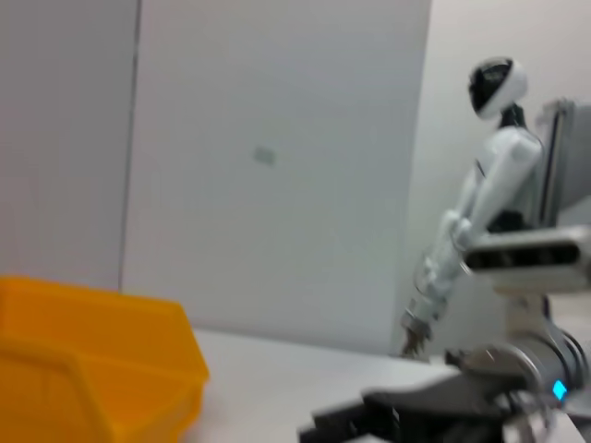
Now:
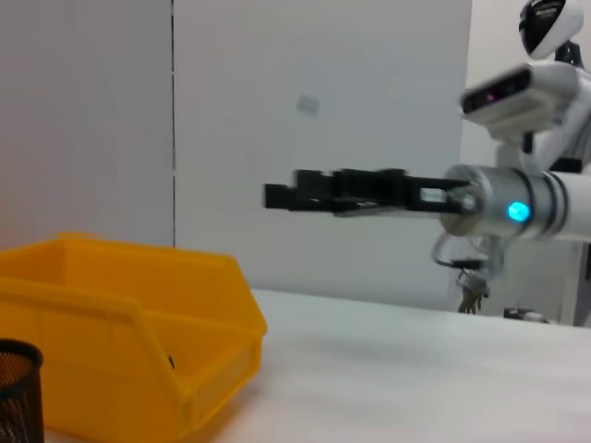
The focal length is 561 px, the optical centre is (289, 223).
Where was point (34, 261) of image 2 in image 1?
out of view
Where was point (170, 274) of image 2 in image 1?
[113, 319]
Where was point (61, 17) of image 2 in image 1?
[20, 57]
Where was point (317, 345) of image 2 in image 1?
[259, 394]
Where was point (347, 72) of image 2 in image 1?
[302, 125]
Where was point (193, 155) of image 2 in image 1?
[146, 196]
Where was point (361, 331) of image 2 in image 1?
[304, 380]
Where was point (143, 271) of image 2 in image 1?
[86, 315]
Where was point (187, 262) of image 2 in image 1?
[132, 307]
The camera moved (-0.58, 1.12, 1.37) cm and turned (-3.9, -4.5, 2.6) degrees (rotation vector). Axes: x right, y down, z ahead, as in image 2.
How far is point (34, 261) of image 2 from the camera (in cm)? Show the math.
Same point in image 1: out of view, so can't triangulate
Estimated depth ≈ 50.9 cm
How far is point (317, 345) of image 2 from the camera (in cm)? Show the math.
Same point in image 1: (259, 394)
Lens distortion: small
Without the rotation = (259, 394) rotated by (3.9, 4.5, -2.6) degrees = (310, 353)
Disparity in y = 353 − 345 = 8 px, too small to triangulate
Estimated depth ≈ 61.4 cm
